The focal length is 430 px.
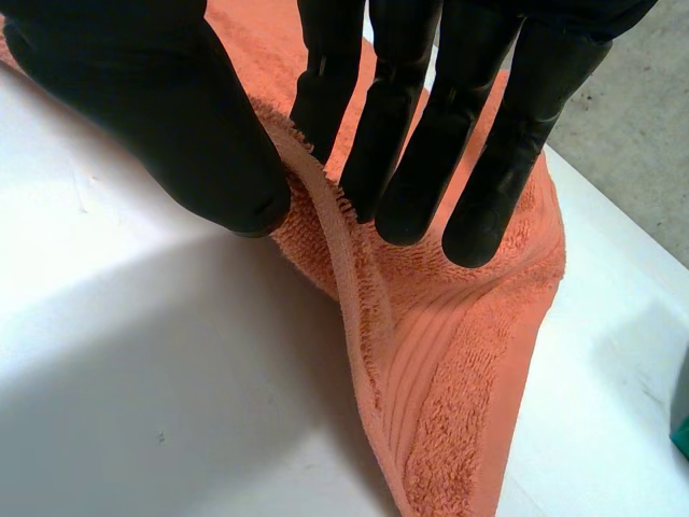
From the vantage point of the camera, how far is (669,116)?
0.529 meters

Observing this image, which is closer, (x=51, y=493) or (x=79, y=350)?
(x=51, y=493)

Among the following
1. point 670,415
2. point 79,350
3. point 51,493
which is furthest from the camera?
point 670,415

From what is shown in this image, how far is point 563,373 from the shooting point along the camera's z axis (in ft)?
0.809

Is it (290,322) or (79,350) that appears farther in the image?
(290,322)

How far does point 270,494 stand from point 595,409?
20.2 centimetres

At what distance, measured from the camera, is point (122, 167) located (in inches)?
7.07

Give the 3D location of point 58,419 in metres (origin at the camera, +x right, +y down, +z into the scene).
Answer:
(-0.075, 0.044, 0.112)

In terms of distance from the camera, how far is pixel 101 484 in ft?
0.354

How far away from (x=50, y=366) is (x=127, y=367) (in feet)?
0.066

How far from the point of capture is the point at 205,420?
130 millimetres

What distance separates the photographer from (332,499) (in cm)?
13.4

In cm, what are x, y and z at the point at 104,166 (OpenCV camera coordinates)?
(-9.8, -3.7, 17.5)

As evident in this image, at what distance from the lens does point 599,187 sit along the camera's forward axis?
0.598 m

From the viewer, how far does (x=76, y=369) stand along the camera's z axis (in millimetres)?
122

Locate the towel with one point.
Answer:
(441,378)

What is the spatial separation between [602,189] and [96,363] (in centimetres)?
65.9

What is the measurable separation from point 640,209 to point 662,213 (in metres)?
0.026
